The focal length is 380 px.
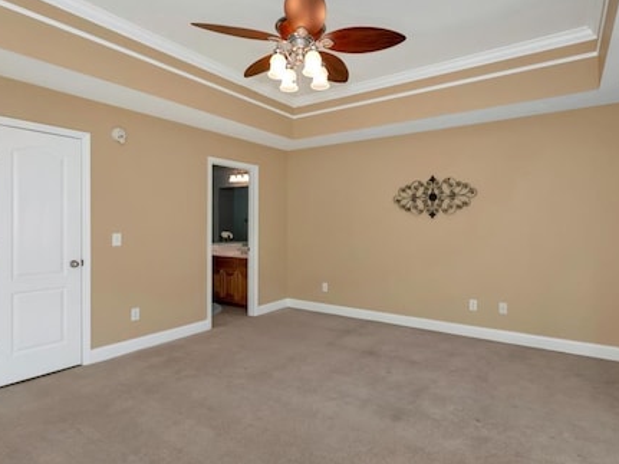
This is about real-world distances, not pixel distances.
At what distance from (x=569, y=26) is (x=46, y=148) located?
455 centimetres

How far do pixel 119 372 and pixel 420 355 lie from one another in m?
2.80

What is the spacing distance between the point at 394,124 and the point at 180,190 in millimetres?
2567

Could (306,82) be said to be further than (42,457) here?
Yes

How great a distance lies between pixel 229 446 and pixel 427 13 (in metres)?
3.40

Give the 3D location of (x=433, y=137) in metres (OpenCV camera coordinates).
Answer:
(1.52, -1.16, 4.58)

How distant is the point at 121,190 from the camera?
386 centimetres

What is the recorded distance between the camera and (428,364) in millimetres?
3528

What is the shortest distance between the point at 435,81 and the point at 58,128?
364cm

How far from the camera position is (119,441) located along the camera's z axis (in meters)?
2.34

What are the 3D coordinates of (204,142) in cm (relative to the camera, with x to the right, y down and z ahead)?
(-125, -107, 462)

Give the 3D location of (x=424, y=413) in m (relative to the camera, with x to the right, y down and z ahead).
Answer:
(0.81, 1.27, 2.62)

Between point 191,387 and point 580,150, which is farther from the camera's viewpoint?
point 580,150

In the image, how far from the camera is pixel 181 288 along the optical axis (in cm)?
446

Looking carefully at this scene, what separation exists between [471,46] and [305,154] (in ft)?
9.27

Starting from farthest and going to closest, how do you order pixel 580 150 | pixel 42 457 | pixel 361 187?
pixel 361 187, pixel 580 150, pixel 42 457

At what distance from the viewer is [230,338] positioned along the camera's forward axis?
14.3 ft

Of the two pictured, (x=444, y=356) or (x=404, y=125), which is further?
(x=404, y=125)

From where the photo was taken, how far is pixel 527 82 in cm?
343

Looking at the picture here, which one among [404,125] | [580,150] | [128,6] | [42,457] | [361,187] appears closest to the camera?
[42,457]

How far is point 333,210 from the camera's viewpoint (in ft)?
18.0

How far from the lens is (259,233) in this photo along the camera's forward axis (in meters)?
5.49

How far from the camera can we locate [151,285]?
164 inches
